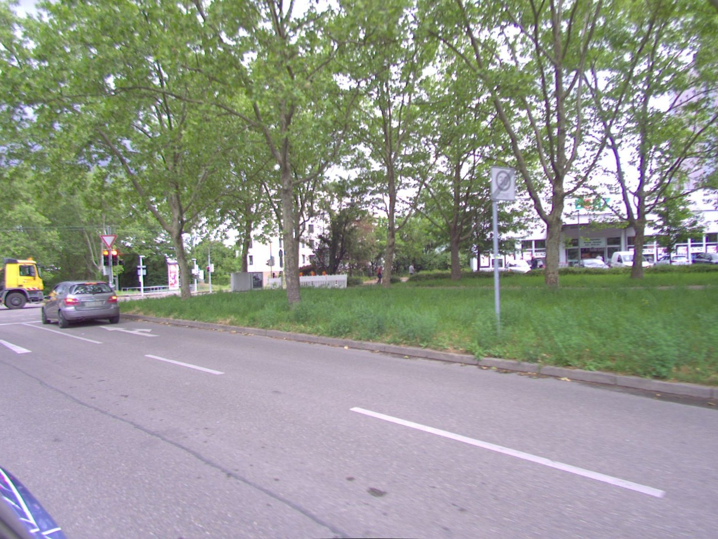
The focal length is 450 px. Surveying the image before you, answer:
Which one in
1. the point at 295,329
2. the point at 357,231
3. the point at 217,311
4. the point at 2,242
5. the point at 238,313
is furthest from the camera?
the point at 2,242

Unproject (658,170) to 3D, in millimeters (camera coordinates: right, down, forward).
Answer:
(17589, -5646, 25817)

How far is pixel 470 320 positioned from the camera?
899 cm

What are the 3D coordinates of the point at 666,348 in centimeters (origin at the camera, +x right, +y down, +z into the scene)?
(438, 110, 627)

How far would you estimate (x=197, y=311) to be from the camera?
15051mm

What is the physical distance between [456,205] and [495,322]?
75.8 feet

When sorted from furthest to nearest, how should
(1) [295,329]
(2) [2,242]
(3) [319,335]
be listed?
(2) [2,242]
(1) [295,329]
(3) [319,335]

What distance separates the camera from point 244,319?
512 inches

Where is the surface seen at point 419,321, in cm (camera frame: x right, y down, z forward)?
(110, 92, 814)

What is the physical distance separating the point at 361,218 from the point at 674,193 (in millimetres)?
21088

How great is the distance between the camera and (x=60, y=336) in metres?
13.4

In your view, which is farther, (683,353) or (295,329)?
(295,329)

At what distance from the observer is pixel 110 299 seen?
53.2 ft

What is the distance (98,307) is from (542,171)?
29.8 metres

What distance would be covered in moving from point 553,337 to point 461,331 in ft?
6.40

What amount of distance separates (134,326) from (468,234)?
71.0 feet

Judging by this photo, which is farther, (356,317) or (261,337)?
(261,337)

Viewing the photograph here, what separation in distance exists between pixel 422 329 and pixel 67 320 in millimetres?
13114

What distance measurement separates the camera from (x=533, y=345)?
24.0 ft

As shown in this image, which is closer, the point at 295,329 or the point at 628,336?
the point at 628,336

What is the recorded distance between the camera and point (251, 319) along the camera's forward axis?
485 inches

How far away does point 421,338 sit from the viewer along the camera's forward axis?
27.4ft

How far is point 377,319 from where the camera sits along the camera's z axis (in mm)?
9182
